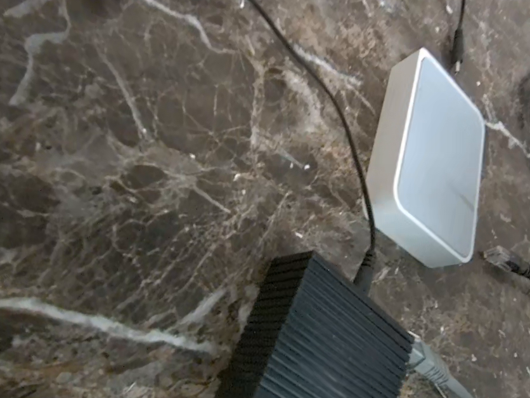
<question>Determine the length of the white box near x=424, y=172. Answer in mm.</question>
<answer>111 millimetres</answer>
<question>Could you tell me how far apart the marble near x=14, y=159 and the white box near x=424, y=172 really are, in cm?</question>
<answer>18.1 centimetres</answer>
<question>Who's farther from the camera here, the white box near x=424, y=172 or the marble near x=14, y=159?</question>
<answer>the white box</answer>
